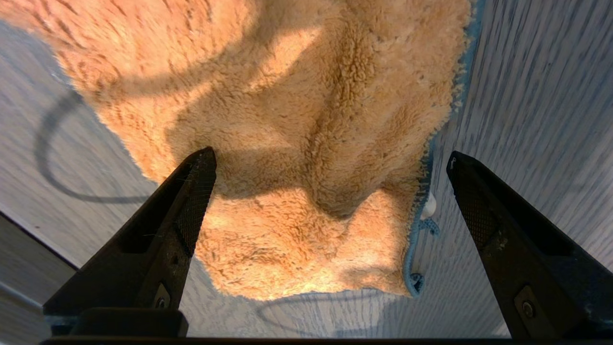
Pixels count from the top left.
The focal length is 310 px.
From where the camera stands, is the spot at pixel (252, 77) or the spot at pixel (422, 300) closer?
spot at pixel (252, 77)

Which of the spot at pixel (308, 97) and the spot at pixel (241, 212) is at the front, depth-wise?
spot at pixel (308, 97)

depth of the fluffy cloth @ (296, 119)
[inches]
4.7

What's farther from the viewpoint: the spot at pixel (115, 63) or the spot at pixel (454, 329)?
spot at pixel (454, 329)

